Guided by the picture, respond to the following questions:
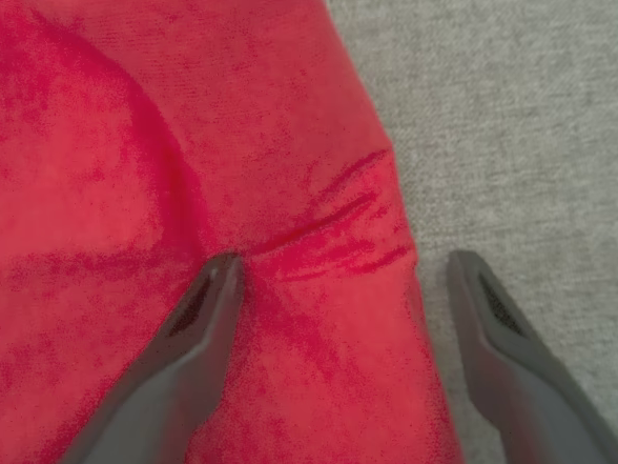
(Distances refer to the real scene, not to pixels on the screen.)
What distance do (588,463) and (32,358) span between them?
0.329ft

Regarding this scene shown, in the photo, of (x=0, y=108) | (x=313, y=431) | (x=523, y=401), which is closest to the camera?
(x=523, y=401)

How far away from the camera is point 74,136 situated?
0.379 feet

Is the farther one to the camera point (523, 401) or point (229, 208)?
point (229, 208)

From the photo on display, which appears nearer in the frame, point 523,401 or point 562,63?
point 523,401

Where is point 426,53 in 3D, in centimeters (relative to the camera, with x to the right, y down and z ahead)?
(2.4, -3.7, 10.7)

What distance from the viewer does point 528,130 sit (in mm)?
100

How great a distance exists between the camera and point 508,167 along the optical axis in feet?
0.32

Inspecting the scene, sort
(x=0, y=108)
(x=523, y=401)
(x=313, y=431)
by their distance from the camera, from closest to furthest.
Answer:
(x=523, y=401) → (x=313, y=431) → (x=0, y=108)

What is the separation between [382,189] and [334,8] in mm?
42

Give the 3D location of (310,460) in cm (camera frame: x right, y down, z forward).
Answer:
(0.0, 4.1, 9.3)

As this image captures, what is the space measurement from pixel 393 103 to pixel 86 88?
68 millimetres

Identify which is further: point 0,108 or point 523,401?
point 0,108

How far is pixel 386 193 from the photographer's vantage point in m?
0.10

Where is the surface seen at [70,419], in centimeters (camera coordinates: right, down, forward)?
(-4.6, 3.6, 10.1)

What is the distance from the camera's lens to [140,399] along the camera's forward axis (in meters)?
0.07

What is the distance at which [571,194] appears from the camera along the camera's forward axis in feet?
0.32

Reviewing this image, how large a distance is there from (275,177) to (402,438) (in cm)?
5.4

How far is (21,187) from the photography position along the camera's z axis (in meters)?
0.12

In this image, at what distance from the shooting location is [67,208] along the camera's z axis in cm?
11.2

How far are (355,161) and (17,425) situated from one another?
0.277ft

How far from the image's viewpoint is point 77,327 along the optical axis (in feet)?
0.35
